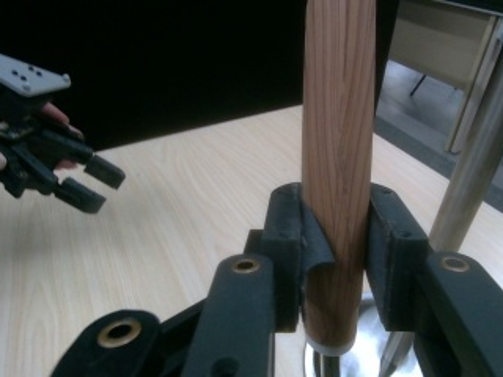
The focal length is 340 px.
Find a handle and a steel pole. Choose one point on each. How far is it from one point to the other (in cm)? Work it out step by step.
Handle: pixel (338, 142), depth ~ 8.5 cm
Steel pole: pixel (502, 118), depth ~ 14.7 cm
Difference in the image plane ~ 8.0 cm
Depth difference = 14.7 - 8.5 = 6.2 cm
Straight-line distance = sqrt(difference in the image plane**2 + depth difference**2) = sqrt(8.0**2 + 6.2**2) = 10.1 cm
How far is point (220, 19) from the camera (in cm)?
82.6
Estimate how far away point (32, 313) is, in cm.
31.9
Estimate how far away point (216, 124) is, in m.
0.61
